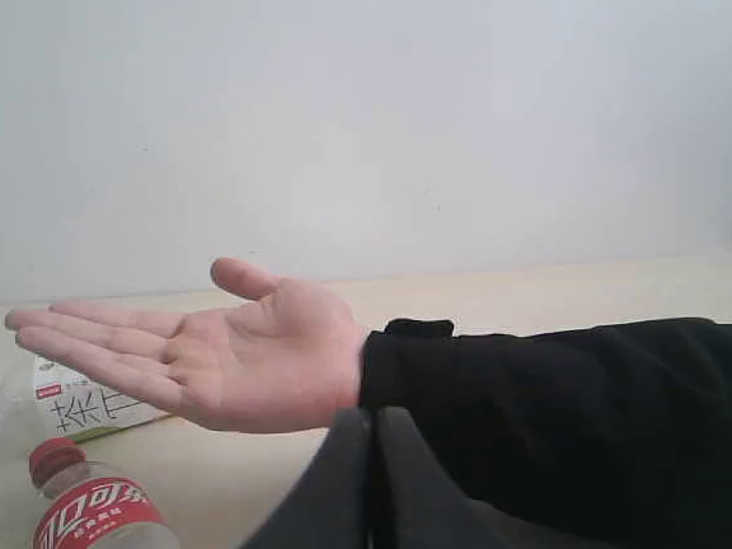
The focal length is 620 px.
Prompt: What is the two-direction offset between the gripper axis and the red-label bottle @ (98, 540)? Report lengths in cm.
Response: left by 13.2, down by 15.4

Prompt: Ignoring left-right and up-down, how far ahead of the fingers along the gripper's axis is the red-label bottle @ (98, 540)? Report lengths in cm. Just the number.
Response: 14.6

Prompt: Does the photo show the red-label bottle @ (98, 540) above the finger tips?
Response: no

